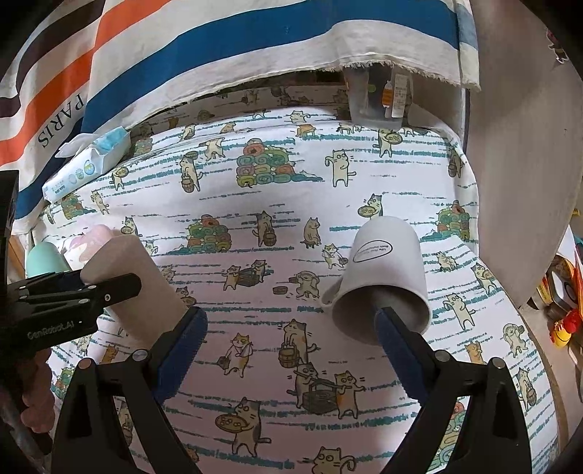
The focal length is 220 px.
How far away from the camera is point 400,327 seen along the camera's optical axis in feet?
0.285

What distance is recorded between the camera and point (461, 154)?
8.92 inches

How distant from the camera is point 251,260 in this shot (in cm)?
29.1

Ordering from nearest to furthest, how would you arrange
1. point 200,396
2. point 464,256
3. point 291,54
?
point 200,396, point 291,54, point 464,256

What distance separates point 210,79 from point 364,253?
294 mm

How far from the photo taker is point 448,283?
0.739 ft

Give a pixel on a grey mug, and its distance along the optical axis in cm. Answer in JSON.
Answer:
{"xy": [386, 276], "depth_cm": 14.4}

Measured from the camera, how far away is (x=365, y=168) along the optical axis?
0.894ft

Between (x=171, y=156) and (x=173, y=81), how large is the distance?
124 mm

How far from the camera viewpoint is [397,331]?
0.085 m

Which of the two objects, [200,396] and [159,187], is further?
[159,187]

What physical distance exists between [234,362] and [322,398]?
8.3 cm

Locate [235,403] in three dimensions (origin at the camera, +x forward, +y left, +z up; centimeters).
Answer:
(14.4, 4.5, -12.7)

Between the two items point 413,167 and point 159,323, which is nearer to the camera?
point 159,323

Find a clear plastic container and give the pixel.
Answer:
(379,95)

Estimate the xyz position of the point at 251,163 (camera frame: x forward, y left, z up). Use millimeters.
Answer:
(265, 50, 103)

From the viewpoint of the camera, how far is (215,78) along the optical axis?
22.8cm

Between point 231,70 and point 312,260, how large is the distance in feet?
0.923

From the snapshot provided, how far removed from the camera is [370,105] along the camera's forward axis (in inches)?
8.73

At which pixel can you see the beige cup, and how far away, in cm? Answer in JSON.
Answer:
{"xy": [152, 304], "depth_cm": 16.3}
